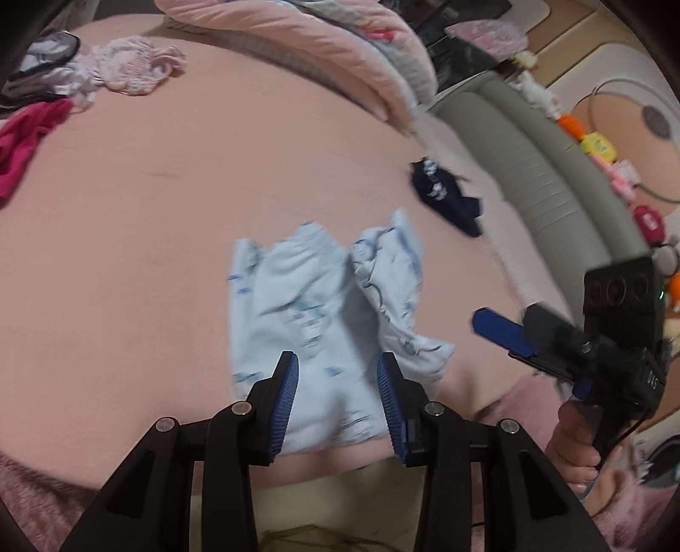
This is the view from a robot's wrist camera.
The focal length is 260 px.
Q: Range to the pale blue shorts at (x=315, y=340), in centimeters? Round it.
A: Estimated at 20 centimeters.
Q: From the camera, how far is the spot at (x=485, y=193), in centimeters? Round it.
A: 81 centimeters.
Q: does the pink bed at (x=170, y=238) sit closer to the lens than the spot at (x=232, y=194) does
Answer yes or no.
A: Yes
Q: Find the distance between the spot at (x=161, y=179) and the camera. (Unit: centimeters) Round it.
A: The spot at (x=161, y=179) sits about 20 centimeters away.
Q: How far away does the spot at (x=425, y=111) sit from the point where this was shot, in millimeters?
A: Roughly 1064 millimeters.
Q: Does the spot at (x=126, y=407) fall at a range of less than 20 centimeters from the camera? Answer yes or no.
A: Yes
